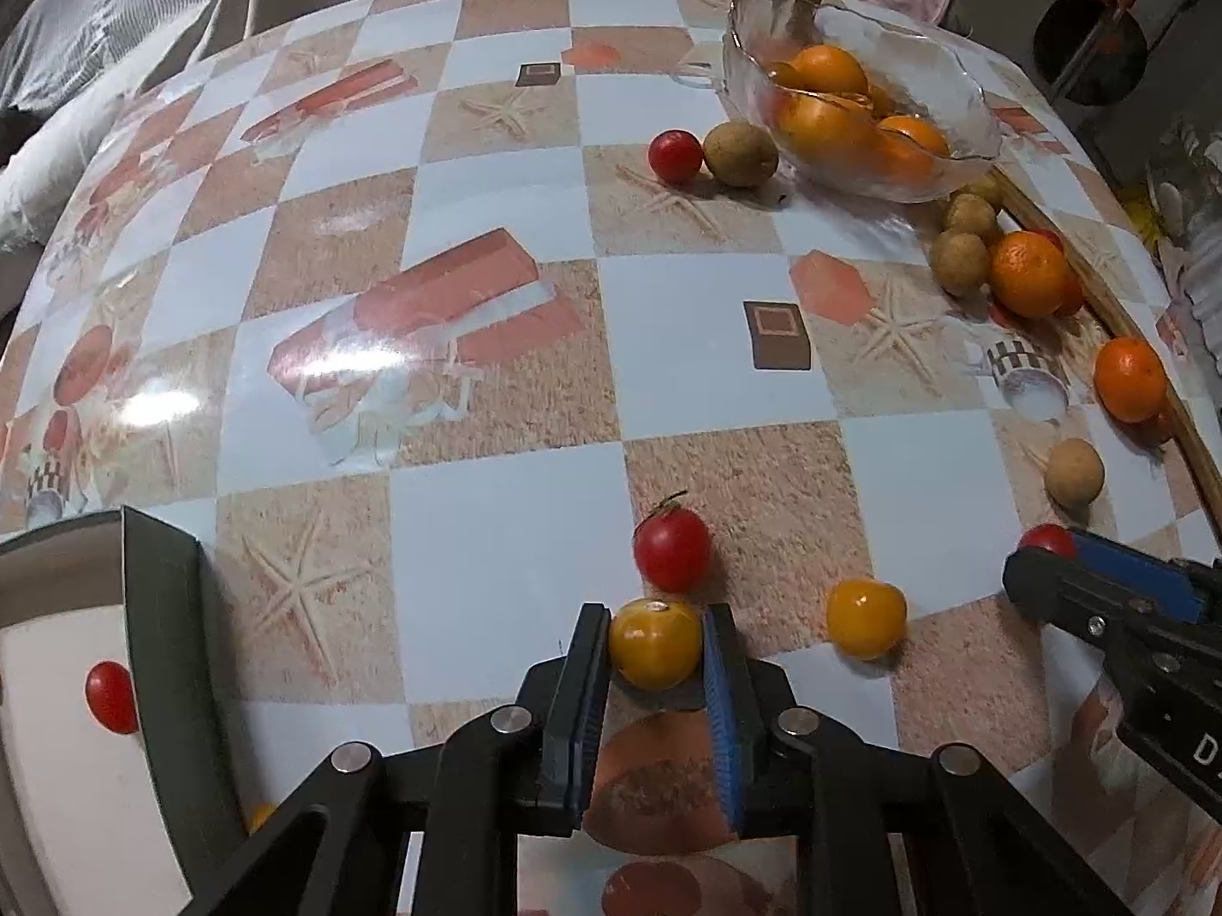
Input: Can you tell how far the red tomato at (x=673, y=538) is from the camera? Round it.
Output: about 5 inches
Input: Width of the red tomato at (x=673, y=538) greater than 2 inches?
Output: no
